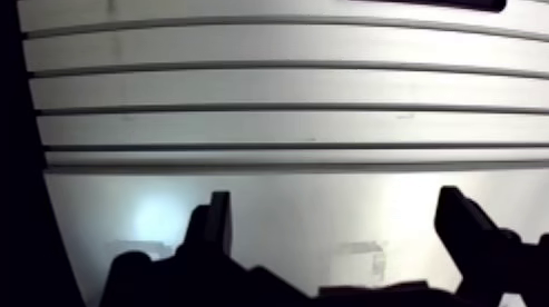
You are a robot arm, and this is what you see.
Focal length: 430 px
nearest to cam (the spot at (x=103, y=230)|the spot at (x=503, y=12)): the spot at (x=503, y=12)
direct distance the spot at (x=353, y=281)–the spot at (x=503, y=12): 42.1cm
line length the spot at (x=483, y=35) to the spot at (x=103, y=230): 55.2cm
deeper object, the spot at (x=483, y=35) vs the spot at (x=353, y=281): the spot at (x=353, y=281)
